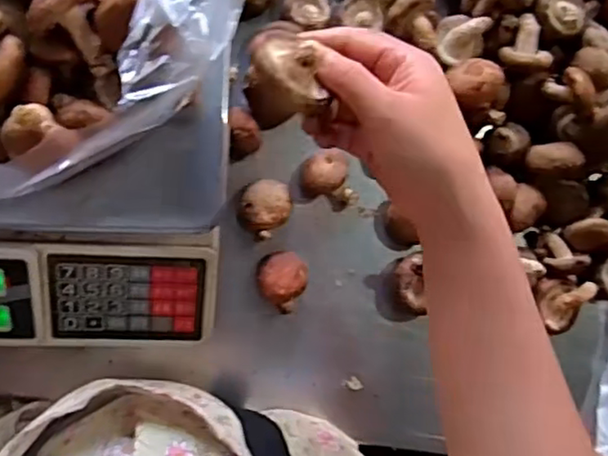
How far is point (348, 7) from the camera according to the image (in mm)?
565

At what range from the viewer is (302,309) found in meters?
0.569

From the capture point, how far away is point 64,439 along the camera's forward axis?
40.8 cm

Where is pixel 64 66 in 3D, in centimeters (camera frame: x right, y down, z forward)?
(-15.8, -10.6, 42.1)

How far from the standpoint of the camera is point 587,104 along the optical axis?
0.547 m

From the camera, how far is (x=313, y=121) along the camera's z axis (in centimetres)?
36.4

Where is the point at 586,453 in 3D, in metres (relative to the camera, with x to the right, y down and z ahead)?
(0.149, 0.119, 0.355)

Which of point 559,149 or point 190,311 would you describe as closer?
point 190,311

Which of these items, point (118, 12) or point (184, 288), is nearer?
point (118, 12)

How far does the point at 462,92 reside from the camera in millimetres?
543

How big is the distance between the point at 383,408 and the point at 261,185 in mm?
216

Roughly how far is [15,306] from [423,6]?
412 millimetres

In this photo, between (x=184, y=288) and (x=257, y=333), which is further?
(x=257, y=333)

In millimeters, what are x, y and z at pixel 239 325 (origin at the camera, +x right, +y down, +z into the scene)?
(-55, 84, 560)

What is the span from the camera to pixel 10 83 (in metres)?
0.391

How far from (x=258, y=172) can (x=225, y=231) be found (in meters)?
0.061

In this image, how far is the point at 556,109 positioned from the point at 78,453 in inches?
19.06

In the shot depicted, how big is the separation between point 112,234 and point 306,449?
20.5 centimetres

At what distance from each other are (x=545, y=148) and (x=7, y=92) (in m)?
0.426

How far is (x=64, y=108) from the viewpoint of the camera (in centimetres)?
40.2

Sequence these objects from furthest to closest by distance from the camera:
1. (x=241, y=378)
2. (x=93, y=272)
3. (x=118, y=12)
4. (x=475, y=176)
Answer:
(x=241, y=378) > (x=93, y=272) > (x=118, y=12) > (x=475, y=176)

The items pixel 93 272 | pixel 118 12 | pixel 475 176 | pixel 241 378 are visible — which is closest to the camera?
pixel 475 176

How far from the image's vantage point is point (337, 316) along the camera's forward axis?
572mm
